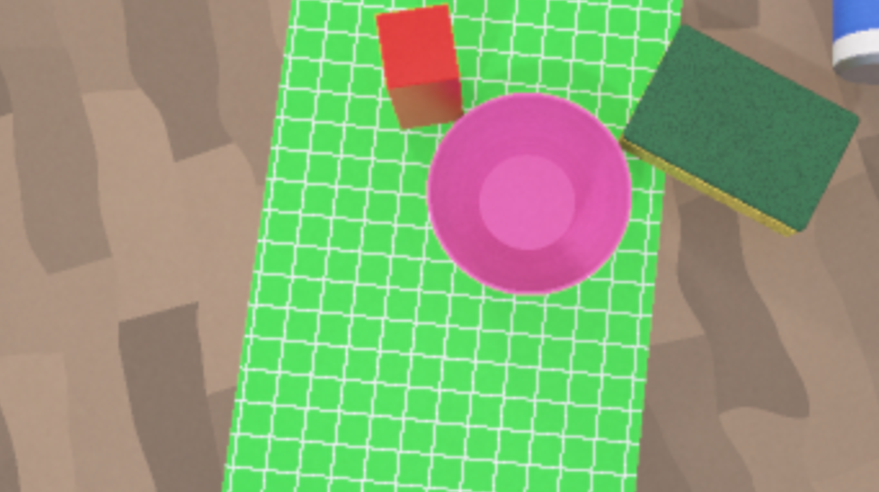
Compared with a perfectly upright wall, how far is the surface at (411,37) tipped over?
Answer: 90°
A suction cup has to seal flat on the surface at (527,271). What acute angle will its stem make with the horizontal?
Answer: 39°
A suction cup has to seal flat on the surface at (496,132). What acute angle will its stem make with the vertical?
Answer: 50°
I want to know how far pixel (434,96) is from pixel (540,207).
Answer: 9.4 centimetres
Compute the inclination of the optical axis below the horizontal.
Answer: 83°
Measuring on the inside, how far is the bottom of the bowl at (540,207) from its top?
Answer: 3.2 centimetres
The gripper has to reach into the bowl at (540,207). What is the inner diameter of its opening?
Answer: 10.4 centimetres
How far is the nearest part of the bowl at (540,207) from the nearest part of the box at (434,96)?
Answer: 0.4 centimetres
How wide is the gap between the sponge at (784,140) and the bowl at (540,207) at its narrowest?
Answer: 0.8 centimetres
